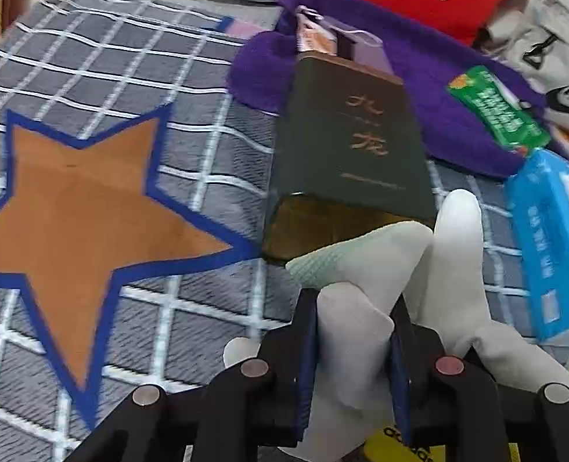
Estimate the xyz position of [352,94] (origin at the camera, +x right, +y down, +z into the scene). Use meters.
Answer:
(0.036, -0.077, 0.188)

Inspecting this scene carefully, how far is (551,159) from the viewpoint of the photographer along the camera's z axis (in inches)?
9.19

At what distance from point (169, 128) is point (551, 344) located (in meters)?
0.312

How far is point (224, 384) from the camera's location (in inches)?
2.99

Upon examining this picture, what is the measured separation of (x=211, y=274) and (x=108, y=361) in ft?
0.228

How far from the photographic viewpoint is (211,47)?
0.278m

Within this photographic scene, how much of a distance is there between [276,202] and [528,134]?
306 millimetres

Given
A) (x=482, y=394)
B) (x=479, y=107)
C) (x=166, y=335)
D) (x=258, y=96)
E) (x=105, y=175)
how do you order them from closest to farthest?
(x=482, y=394) → (x=166, y=335) → (x=105, y=175) → (x=258, y=96) → (x=479, y=107)

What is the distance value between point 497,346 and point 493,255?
0.176 metres

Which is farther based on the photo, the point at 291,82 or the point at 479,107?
the point at 479,107

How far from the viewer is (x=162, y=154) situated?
0.209 meters

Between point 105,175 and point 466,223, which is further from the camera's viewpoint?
point 105,175

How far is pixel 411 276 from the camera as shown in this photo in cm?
11.7

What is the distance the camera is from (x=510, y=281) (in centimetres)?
22.7

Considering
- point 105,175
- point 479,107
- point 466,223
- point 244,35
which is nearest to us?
point 466,223

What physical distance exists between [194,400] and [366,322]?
0.051 metres

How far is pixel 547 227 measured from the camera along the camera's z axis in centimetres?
21.6

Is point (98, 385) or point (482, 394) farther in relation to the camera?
point (98, 385)

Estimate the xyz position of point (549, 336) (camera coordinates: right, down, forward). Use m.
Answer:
(0.180, 0.079, 0.191)

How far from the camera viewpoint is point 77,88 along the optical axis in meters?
0.218

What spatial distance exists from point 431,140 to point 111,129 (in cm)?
23.5

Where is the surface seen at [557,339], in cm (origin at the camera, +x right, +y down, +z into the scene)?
(18.8, 8.2, 18.9)

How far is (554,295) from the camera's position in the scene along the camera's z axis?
19.4 centimetres
